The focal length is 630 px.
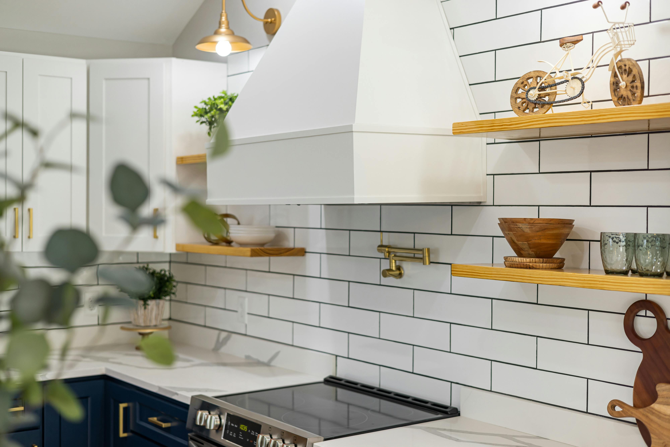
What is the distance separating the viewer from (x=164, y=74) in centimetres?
305

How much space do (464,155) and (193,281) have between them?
193 cm

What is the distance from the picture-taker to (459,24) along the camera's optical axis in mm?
2133

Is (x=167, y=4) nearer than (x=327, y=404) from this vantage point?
No

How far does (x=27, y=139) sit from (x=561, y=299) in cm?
246

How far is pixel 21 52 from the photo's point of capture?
3123 mm

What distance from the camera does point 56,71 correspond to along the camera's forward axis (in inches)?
119

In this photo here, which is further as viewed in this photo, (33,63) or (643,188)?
(33,63)

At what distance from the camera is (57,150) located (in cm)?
301

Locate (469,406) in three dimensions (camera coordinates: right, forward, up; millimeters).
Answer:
(443, 2084, -601)

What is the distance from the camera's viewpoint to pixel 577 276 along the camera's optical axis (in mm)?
1547

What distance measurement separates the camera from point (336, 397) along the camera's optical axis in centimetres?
234

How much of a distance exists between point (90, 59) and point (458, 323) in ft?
7.66

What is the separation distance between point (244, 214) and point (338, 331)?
0.84m

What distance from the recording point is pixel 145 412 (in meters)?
2.61

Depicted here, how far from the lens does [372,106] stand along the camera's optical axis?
1.85 m

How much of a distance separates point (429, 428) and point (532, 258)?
653mm

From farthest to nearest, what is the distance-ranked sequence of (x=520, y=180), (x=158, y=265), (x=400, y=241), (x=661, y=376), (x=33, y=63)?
(x=158, y=265)
(x=33, y=63)
(x=400, y=241)
(x=520, y=180)
(x=661, y=376)

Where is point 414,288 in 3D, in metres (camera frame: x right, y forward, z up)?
(0.29, 2.28, -0.23)

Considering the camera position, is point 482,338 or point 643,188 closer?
point 643,188

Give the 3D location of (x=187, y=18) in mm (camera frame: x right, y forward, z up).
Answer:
(-799, 3422, 1108)

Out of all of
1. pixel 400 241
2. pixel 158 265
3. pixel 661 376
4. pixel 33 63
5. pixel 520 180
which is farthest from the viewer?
pixel 158 265

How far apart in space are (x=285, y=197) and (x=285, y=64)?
46cm
